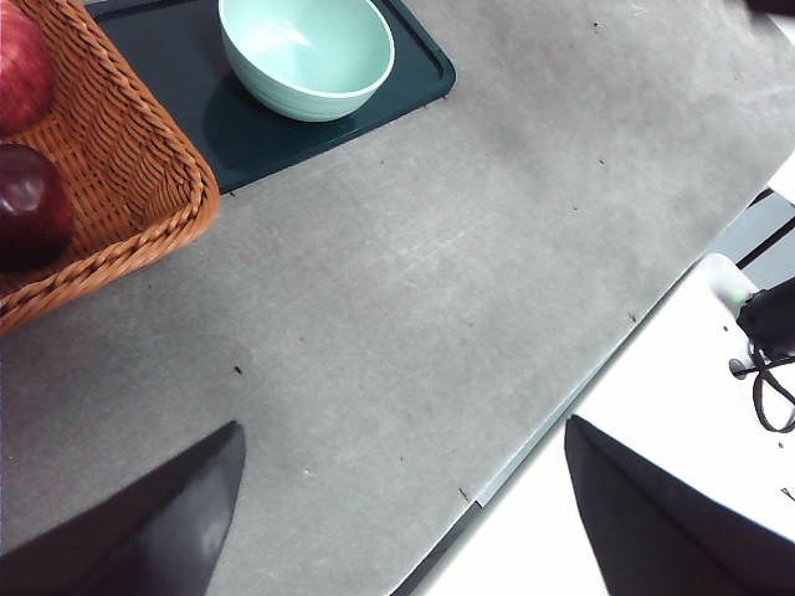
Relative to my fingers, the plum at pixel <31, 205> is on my left.
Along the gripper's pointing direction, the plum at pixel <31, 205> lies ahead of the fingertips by 17cm.
